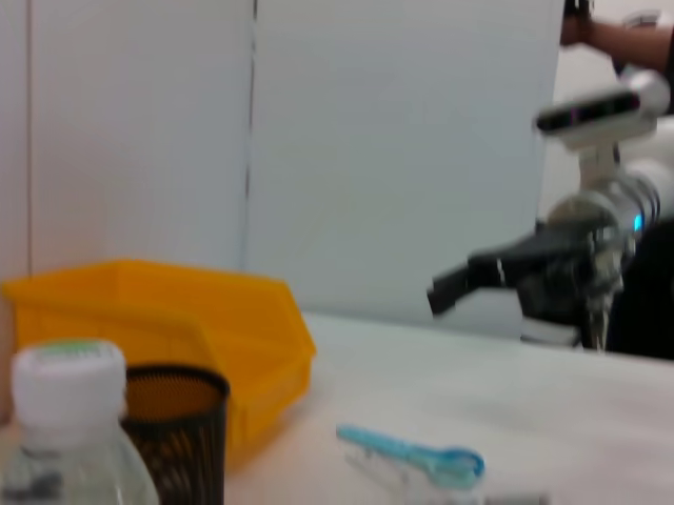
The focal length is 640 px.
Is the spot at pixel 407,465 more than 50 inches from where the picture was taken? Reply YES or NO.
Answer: NO
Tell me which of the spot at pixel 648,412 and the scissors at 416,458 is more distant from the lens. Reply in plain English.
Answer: Of the spot at pixel 648,412 and the scissors at 416,458, the more remote from the camera is the spot at pixel 648,412.
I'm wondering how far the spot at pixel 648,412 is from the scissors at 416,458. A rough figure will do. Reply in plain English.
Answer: The segment joining the scissors at 416,458 and the spot at pixel 648,412 has a length of 11 inches.
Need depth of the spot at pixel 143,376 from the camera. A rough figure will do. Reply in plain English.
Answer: The spot at pixel 143,376 sits 16 inches from the camera.
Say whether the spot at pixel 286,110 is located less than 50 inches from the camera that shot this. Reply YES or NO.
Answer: YES
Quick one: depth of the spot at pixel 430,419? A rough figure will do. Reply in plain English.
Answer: The distance from the camera to the spot at pixel 430,419 comes out to 23 inches.
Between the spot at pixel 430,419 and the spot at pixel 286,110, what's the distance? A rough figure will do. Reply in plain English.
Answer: From the spot at pixel 430,419 to the spot at pixel 286,110 it is 19 inches.
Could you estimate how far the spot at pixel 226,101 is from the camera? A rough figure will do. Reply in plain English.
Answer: The range from the camera to the spot at pixel 226,101 is 33 inches.
